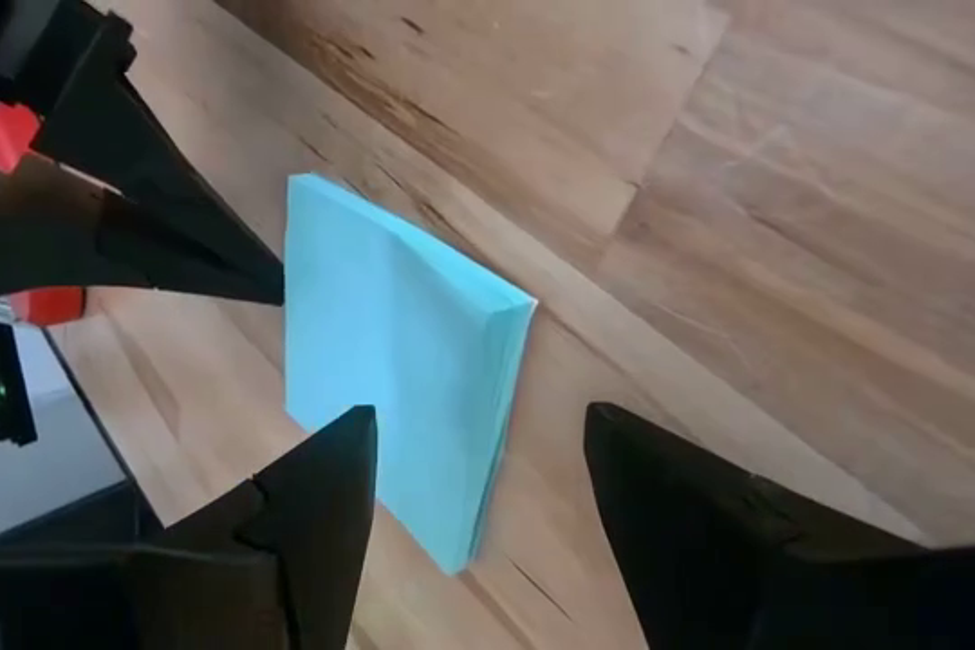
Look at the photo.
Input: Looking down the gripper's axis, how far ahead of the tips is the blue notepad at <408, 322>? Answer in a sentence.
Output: Only counting the approach direction, the blue notepad at <408, 322> is forward of the fingertip plane by 3.1cm.
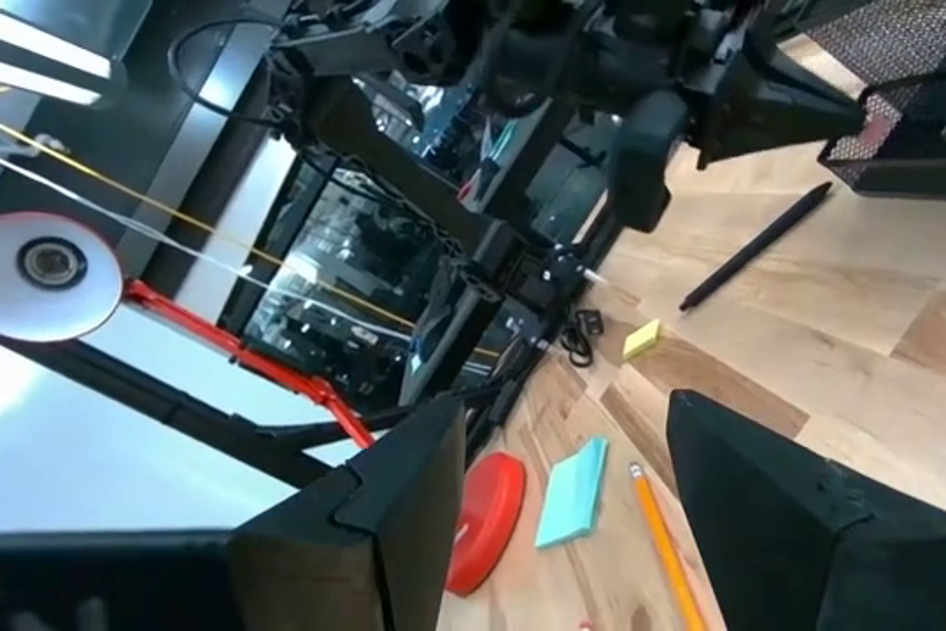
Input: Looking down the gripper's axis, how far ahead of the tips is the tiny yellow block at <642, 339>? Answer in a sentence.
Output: Only counting the approach direction, the tiny yellow block at <642, 339> is forward of the fingertip plane by 36.5cm.
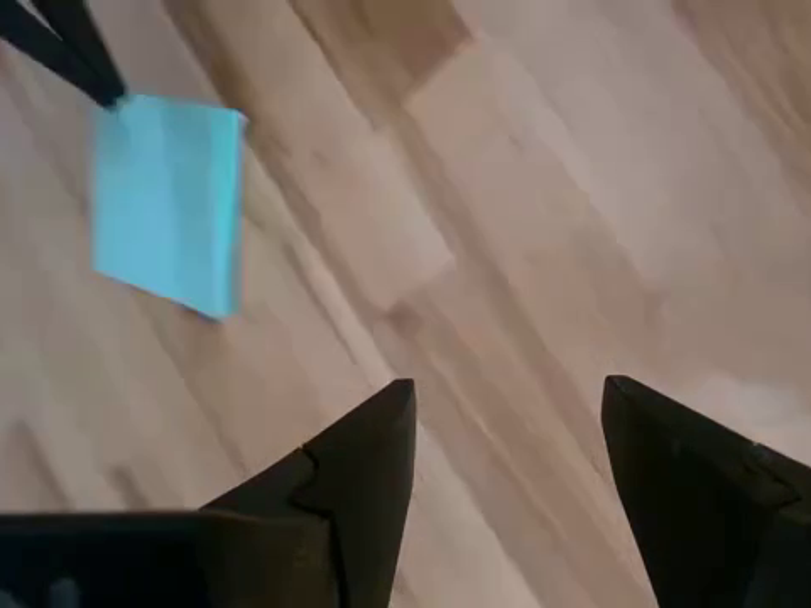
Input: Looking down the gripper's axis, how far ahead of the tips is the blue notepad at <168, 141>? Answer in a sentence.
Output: Only counting the approach direction, the blue notepad at <168, 141> is forward of the fingertip plane by 12.7cm.
